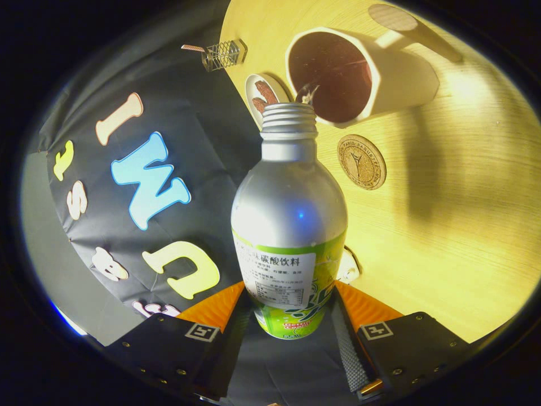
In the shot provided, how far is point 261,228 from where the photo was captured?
0.253ft

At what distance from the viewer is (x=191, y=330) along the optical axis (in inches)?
2.46

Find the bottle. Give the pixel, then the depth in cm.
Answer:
[288,225], 7.4 cm

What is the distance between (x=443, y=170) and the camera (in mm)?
109

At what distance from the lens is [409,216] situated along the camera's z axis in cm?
18.2

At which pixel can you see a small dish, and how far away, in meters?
(264,93), 0.347 meters

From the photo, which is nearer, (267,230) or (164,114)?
(267,230)

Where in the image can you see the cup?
(358,76)

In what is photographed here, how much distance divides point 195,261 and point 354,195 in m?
0.696

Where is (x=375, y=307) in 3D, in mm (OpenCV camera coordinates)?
(62, 73, 81)

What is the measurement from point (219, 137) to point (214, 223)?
1.246 feet

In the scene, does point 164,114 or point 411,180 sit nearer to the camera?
point 411,180

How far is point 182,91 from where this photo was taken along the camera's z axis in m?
0.591

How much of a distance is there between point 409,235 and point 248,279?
224 mm

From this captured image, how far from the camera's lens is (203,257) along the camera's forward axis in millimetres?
707

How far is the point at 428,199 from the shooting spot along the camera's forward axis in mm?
143

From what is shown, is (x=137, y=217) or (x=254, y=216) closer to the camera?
(x=254, y=216)

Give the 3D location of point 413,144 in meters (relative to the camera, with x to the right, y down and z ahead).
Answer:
(0.133, -0.067, 0.128)

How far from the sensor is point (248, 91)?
1.306 ft

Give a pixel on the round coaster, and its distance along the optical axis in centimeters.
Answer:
(362,162), 21.8 centimeters

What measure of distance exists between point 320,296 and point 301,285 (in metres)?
0.026
